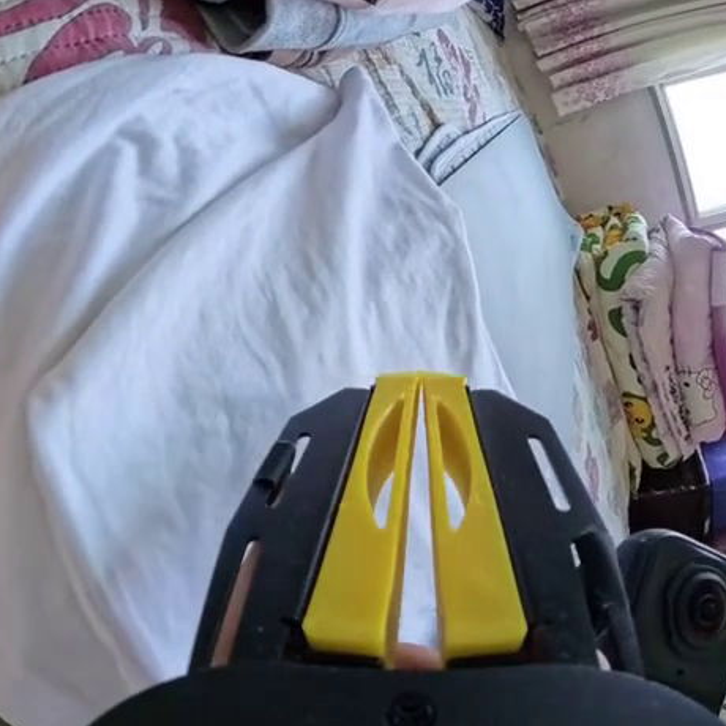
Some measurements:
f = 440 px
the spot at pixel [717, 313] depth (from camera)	138.7 centimetres.
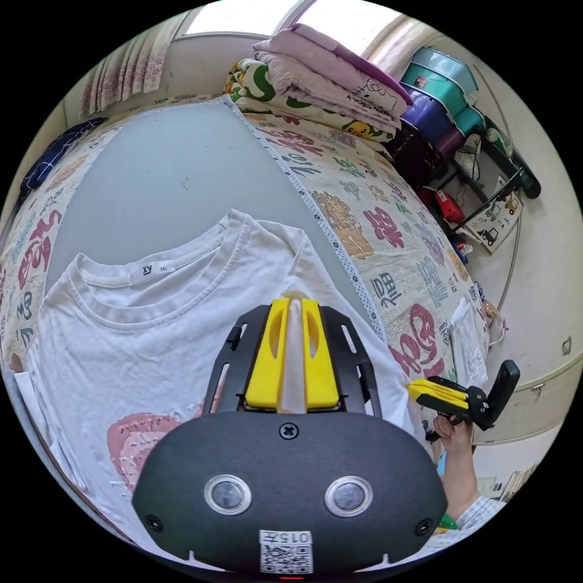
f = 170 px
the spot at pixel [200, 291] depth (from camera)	19.6 centimetres.
